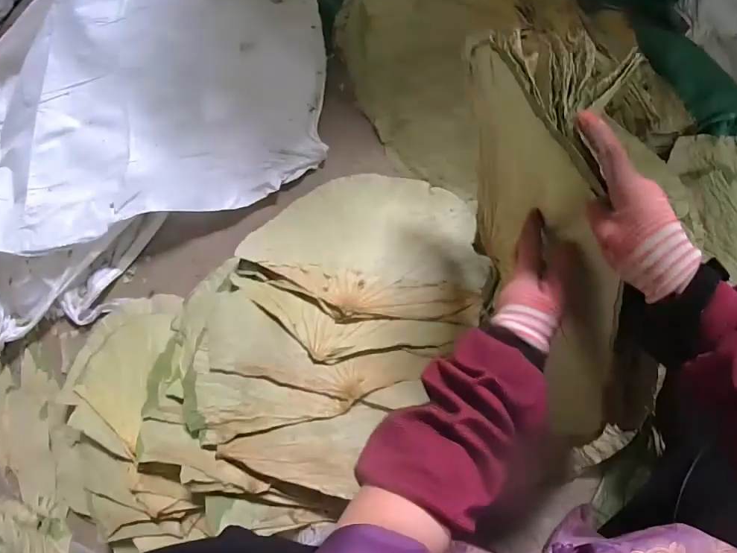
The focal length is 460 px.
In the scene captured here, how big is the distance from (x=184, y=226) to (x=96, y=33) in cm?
55.4

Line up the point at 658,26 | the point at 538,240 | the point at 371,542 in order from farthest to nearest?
the point at 658,26 → the point at 538,240 → the point at 371,542

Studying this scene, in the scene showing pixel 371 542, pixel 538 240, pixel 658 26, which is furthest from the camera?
pixel 658 26

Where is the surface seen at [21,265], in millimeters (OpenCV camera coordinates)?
(-785, -50, 823)

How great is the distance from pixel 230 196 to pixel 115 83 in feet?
1.363

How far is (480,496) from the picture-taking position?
12.57 inches

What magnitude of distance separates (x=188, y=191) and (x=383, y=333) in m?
0.461

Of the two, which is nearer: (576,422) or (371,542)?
(371,542)

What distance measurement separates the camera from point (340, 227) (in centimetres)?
77.4

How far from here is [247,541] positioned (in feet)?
1.786

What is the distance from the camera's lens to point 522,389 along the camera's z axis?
13.42 inches

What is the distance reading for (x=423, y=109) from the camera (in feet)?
2.689

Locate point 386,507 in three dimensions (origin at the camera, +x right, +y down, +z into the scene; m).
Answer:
(0.012, 0.169, 0.309)

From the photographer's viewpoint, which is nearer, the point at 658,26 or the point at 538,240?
the point at 538,240

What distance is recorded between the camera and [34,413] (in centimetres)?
77.7

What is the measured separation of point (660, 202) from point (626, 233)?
1.60 inches

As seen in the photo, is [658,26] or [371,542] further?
[658,26]

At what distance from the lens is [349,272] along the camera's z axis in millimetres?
717

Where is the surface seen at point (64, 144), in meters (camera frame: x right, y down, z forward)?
(-0.672, -0.313, 0.830)

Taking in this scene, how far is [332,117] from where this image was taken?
885 mm

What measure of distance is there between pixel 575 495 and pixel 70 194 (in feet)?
3.630

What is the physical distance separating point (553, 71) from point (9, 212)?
109.1cm

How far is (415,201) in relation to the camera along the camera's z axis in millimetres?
773
